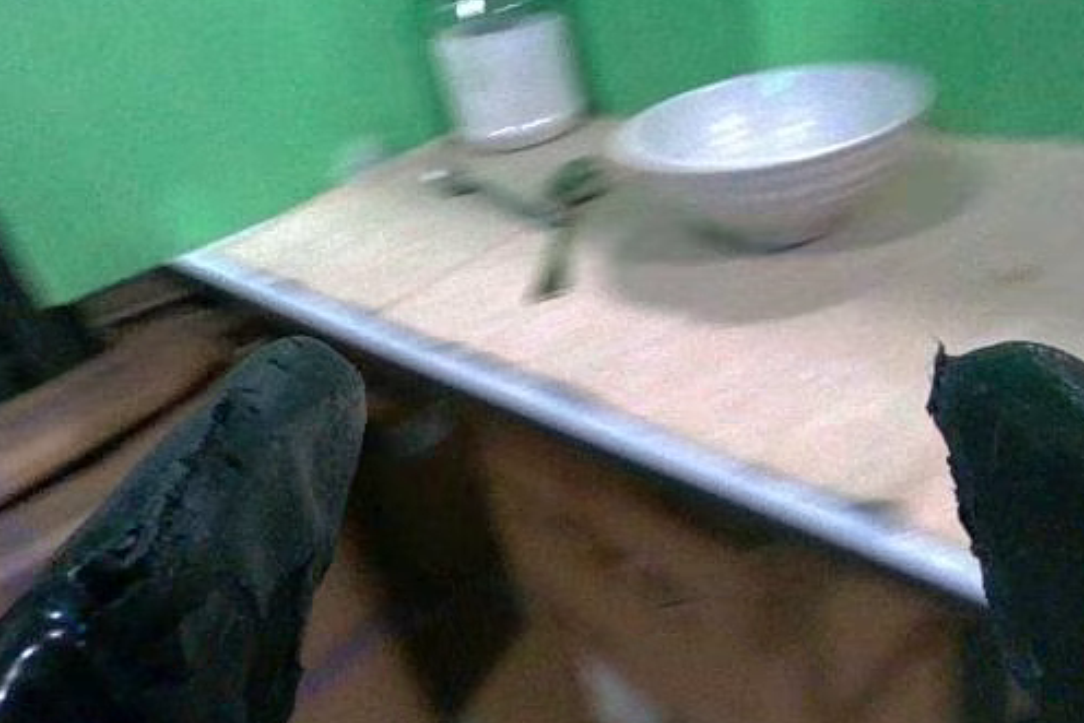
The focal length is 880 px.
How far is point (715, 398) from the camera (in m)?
0.35
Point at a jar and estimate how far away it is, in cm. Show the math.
Pixel: (501, 44)
Endpoints: (432, 61), (566, 27)
Span in the image = √((566 - 432)² + (61 - 27)²) = 138 px
Actual span ≈ 11.3 cm
Depth = focal length × actual span / span in the image = 880 × 11.3 / 138 = 72.1 cm
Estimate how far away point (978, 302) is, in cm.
37.1
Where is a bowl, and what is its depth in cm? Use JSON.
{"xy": [750, 182], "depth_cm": 39.7}
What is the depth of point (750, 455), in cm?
31.2
